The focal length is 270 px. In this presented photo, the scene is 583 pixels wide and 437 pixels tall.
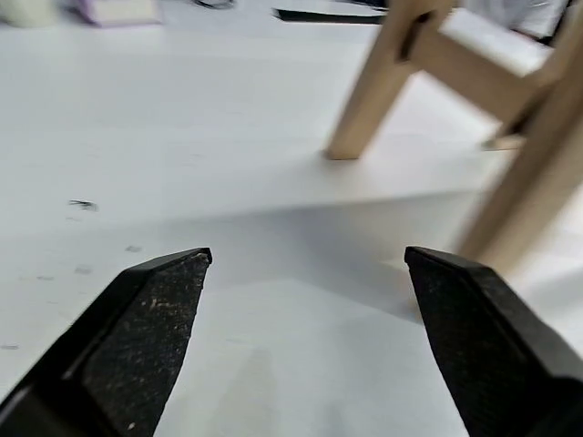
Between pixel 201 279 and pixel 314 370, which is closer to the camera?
pixel 201 279

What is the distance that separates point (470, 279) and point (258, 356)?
0.361ft

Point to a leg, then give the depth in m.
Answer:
(374, 91), 0.218 m

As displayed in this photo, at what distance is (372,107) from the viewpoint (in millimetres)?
229

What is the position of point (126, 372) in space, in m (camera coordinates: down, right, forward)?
(0.028, -0.036, 0.057)

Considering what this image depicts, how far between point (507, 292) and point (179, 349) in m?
0.084

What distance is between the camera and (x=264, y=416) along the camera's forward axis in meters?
0.124

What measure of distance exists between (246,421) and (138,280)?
0.092m

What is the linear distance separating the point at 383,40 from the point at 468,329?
0.684 feet

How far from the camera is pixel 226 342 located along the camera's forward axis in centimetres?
14.4

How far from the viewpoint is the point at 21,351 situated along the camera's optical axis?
12.9cm

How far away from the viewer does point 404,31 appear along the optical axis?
0.184 metres

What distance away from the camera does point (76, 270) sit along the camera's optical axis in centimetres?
16.0

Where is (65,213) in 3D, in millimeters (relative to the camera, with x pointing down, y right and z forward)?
(-15, -159, 187)

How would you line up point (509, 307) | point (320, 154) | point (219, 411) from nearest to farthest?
1. point (509, 307)
2. point (219, 411)
3. point (320, 154)

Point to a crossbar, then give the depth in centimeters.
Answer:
(474, 72), 15.2 centimeters

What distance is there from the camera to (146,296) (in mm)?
64

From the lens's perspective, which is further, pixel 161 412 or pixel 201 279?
pixel 201 279

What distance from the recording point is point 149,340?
0.065 metres
